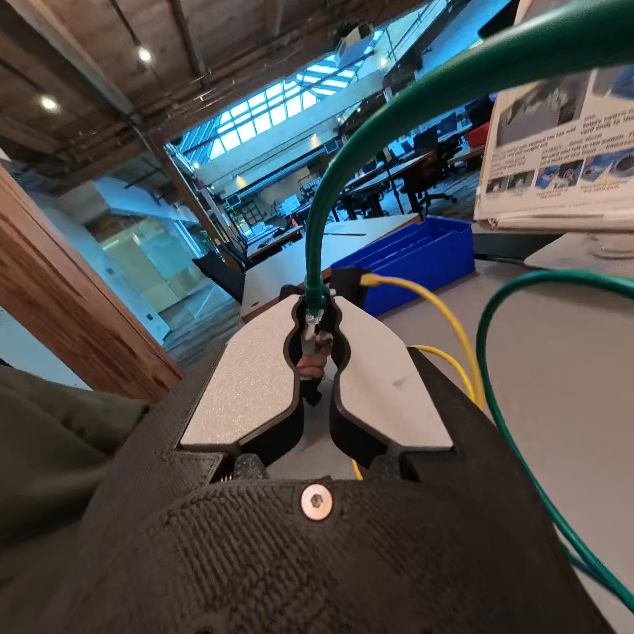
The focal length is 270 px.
**Give the depth of the switch at pixel 346,282 relative to the camera. Tell me briefly.**
It's 31.7 cm away.

**The bin at pixel 421,253 vs the bench at pixel 566,378, which is nearer the lens? Tell me briefly.**
I'd say the bench.

**Which is closer to the camera if you compare the spot at pixel 242,379 and the table at pixel 566,411? Tell me briefly.**
That would be the spot at pixel 242,379.

**Quick one: depth of the spot at pixel 611,486? Tell me briefly.**
Roughly 20.0 cm.

**In this photo, does the spot at pixel 278,364 lie less than 5.5 cm from the point the shot was taken from?**
No.

**How far off is the spot at pixel 158,11 from whoever took this picture? Tell me briefly.**
The spot at pixel 158,11 sits about 302.1 cm away.

